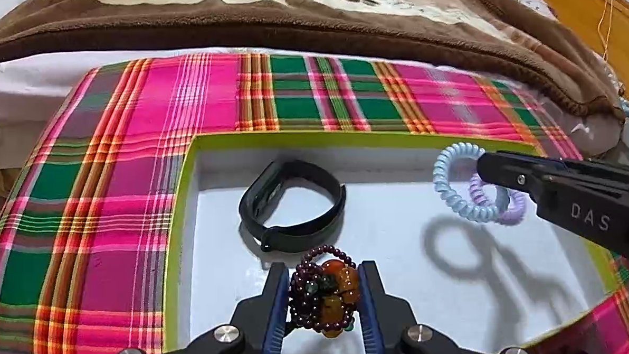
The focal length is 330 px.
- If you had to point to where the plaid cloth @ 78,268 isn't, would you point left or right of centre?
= right
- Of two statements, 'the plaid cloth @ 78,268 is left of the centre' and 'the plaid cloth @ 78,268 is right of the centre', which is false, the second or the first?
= the second
